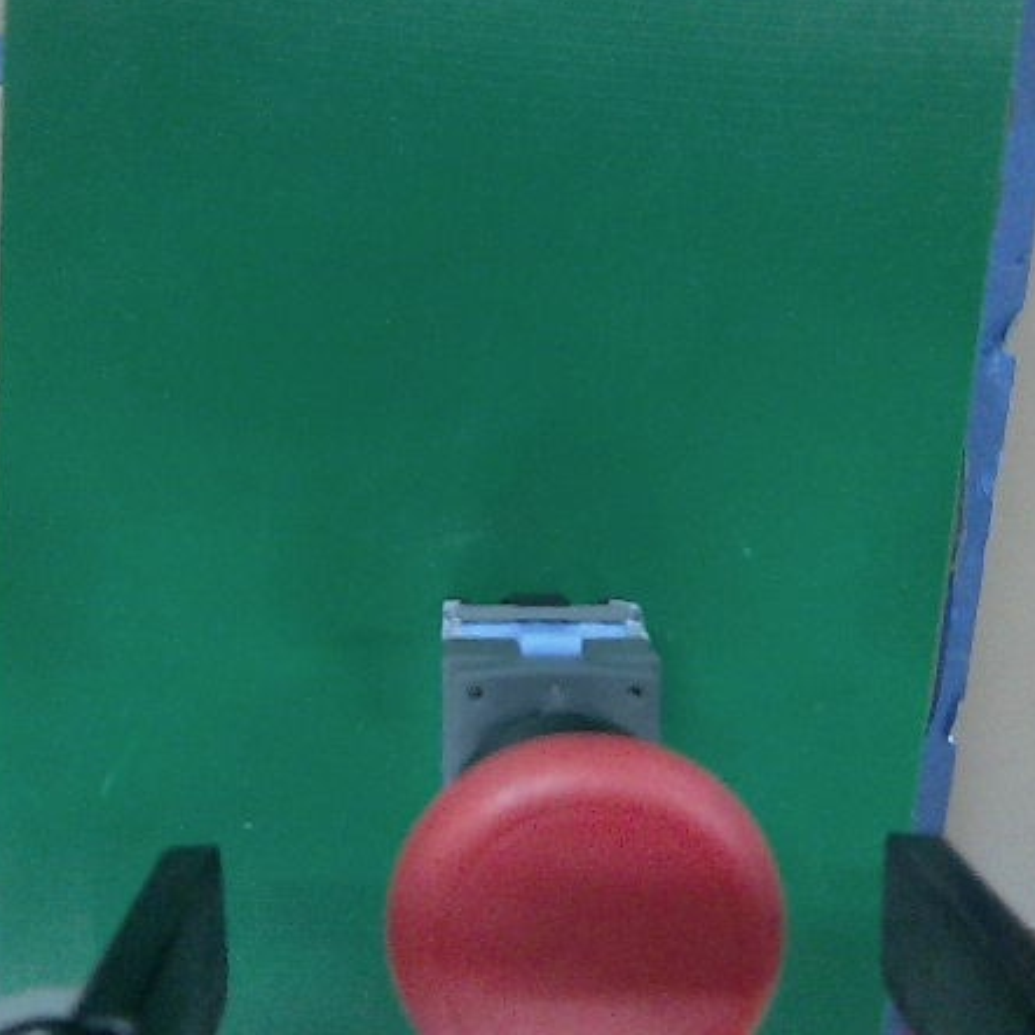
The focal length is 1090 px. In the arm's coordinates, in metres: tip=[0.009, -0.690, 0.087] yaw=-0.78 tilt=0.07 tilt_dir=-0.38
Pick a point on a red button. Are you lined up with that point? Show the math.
Red button: pixel (588, 883)
Spot straight below the gripper: (546, 865)
Gap right in the picture: about 0.001 m
Gap up in the picture: about 0.013 m
Picture right, in the arm's axes = (cos(yaw), sin(yaw)) = (cos(-0.78), sin(-0.78)) = (0.711, -0.703)
Picture up, in the arm's axes = (-sin(yaw), cos(yaw)) = (0.703, 0.711)
Move = gap right * picture right + gap up * picture up = 0.001 * (0.711, -0.703) + 0.013 * (0.703, 0.711) = (0.010, 0.009) m
Goal = tip + move = (0.009, -0.690) + (0.010, 0.009) = (0.019, -0.681) m
Distance to move = sqrt(0.010^2 + 0.009^2) = 0.013 m
Lined up (within 0.02 m)? 0.013 < 0.02, so yes
